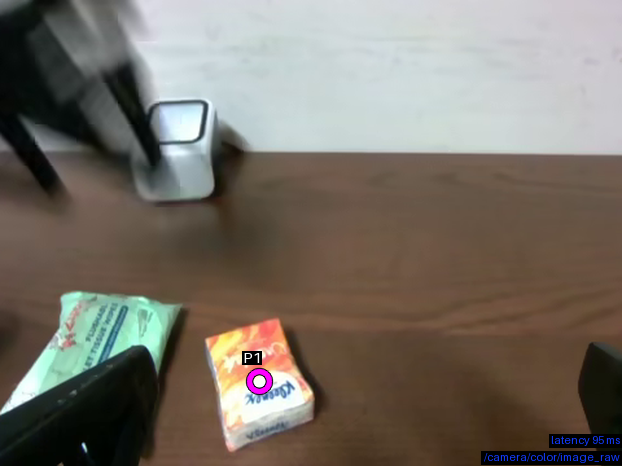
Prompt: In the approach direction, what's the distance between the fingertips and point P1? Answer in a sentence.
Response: Depth-wise, along the approach, point P1 lies in front of the fingers by 11.5 cm.

